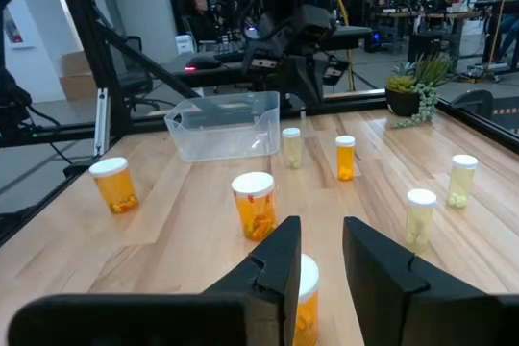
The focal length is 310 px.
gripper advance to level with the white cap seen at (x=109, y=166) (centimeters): 28.1
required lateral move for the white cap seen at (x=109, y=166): left
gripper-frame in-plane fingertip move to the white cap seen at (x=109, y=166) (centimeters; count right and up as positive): (-25.4, -7.4)
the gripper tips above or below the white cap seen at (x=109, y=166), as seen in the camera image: below
